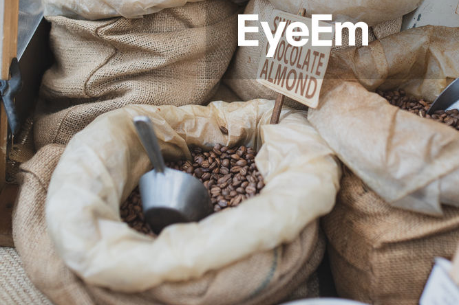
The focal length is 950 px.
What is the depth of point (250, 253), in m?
1.07
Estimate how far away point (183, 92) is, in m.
1.39
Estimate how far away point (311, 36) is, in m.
1.21
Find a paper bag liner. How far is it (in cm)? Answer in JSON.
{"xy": [184, 251], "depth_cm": 104.5}
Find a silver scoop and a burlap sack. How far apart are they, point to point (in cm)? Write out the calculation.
Silver scoop: pixel (168, 187), depth: about 114.2 cm
Burlap sack: pixel (160, 299), depth: about 105.5 cm
Offset across the image: about 11.1 cm
Depth offset = 114.2 - 105.5 = 8.7 cm
Straight-line distance = sqrt(offset across the image^2 + depth offset^2) = sqrt(11.1^2 + 8.7^2) = 14.1 cm
